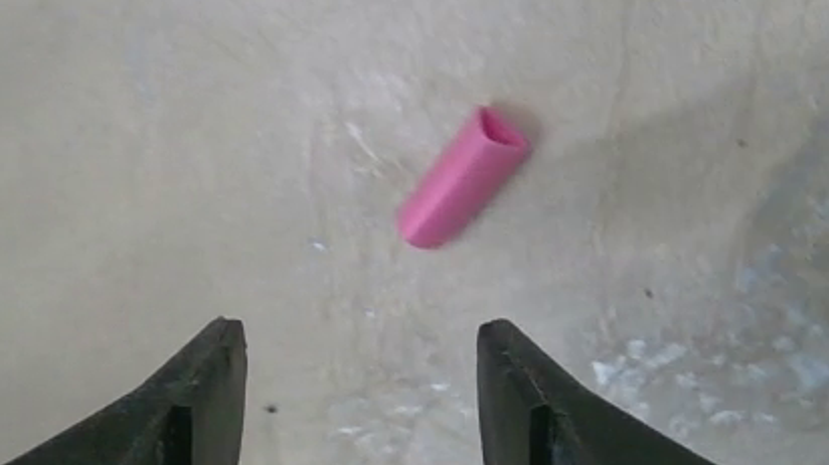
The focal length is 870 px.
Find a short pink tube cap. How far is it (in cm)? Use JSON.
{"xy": [487, 149], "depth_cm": 16.8}
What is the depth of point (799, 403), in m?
0.162
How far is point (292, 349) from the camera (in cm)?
22.0
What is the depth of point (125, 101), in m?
0.219
